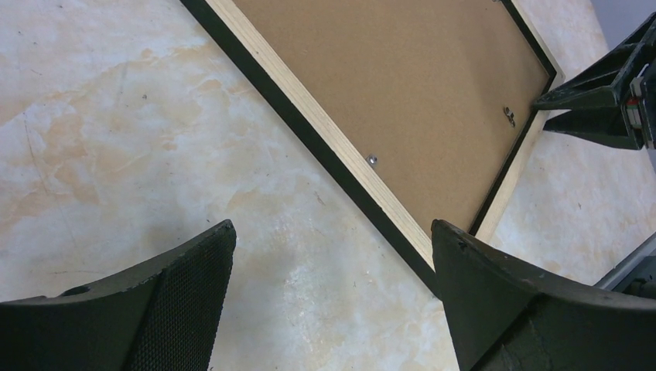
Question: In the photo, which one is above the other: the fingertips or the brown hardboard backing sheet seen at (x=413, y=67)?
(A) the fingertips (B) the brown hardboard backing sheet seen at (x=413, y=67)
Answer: (B)

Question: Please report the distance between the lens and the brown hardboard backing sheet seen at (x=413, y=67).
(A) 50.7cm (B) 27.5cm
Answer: (B)

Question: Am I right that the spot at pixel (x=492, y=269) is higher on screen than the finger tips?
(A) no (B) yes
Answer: (A)

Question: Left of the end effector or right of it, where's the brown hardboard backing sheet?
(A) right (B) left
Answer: (A)

